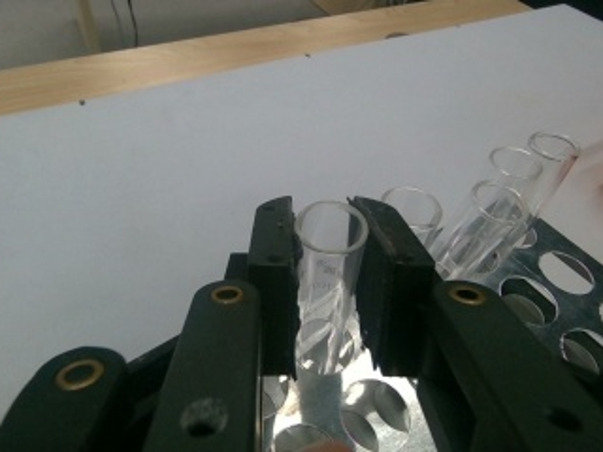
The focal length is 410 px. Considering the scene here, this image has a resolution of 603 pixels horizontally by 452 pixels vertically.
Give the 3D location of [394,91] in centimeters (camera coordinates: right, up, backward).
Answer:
(8.0, 11.7, -35.8)

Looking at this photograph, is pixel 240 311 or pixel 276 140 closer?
pixel 240 311

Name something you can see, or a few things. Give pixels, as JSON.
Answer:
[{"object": "clear glass test tube", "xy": [332, 274]}]

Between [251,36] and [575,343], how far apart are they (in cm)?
40.6

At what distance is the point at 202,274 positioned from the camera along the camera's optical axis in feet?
0.70

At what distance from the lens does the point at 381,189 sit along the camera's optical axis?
0.903ft

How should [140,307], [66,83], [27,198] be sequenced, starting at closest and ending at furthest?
[140,307]
[27,198]
[66,83]

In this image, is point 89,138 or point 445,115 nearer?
point 89,138

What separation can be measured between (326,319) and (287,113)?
249 millimetres

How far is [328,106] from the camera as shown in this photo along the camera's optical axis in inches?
13.01

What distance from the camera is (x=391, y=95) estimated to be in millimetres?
353

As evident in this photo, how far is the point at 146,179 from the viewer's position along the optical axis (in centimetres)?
25.3

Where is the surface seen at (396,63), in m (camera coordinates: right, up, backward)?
(0.090, 0.155, -0.392)

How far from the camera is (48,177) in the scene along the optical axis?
24.3cm

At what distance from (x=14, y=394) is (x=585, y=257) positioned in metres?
0.23

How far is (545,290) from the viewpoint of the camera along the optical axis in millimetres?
145

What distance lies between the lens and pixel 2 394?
163 mm

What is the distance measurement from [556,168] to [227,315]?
121 millimetres
